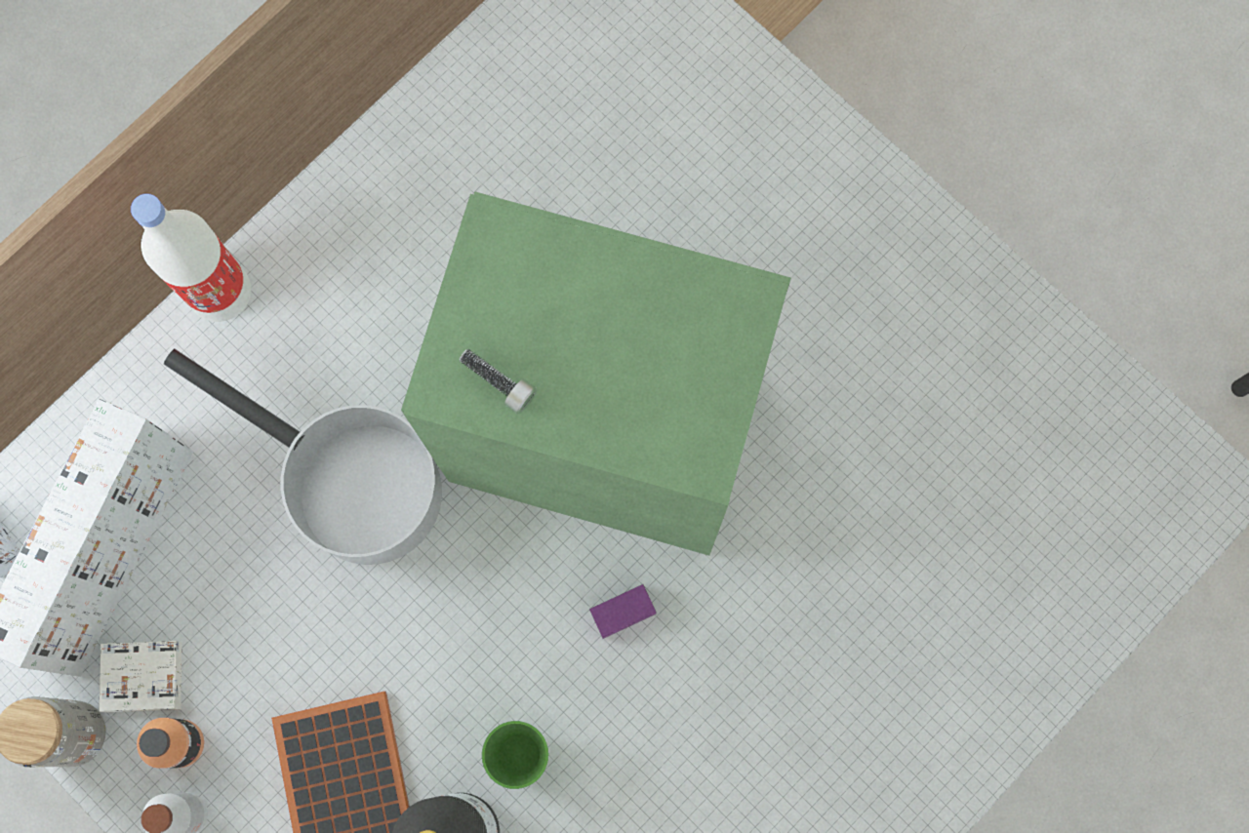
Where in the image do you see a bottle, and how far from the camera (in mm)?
(170, 743), 1761 mm

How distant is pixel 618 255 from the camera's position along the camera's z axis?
5.146ft

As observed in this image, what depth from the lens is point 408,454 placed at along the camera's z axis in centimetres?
191.6

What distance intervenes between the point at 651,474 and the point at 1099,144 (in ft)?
4.652

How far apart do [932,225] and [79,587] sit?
1.054 meters

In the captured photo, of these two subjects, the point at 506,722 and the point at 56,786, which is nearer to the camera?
the point at 506,722

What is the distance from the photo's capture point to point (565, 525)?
1.902 m

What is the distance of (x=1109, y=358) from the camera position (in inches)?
76.33

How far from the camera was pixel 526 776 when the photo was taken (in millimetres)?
1820

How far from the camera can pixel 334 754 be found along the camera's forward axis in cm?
183.5

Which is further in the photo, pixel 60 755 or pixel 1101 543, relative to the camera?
pixel 1101 543

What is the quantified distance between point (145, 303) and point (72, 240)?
0.928ft

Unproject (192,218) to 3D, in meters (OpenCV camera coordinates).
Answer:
(-0.462, -0.212, 1.767)

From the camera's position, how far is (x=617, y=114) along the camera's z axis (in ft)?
6.575

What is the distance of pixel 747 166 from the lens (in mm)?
1990

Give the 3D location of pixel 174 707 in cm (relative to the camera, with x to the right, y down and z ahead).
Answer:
(-50.1, 32.4, 183.7)

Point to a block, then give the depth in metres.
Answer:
(623, 611), 1.854 metres

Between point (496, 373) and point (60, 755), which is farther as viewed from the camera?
point (60, 755)

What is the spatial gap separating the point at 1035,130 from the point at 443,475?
1.249 m
